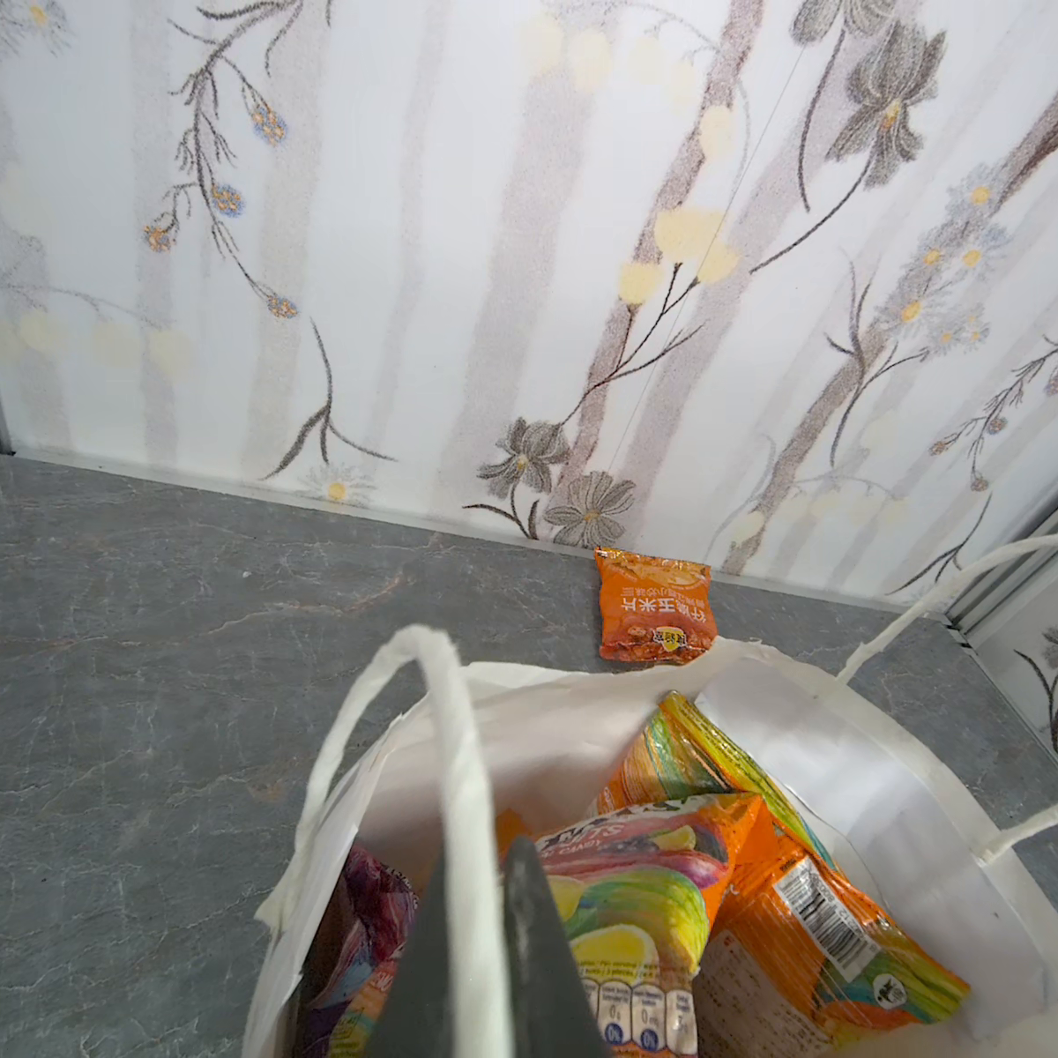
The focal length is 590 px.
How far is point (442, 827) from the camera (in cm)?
24.7
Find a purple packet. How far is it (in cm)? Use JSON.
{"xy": [367, 915], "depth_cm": 23.9}
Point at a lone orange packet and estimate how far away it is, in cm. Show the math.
Position in the image: (655, 605)
Endpoints: (600, 608), (708, 602)
Apparent span = √((708 - 600)² + (608 - 602)²) = 108 px
Actual span ≈ 11.6 cm
Distance from the camera = focal length × actual span / apparent span = 590 × 11.6 / 108 = 63.4 cm
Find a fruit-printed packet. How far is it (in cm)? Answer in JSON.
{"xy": [624, 880], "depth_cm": 18.4}
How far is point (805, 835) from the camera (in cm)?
23.6
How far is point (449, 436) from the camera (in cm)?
60.9
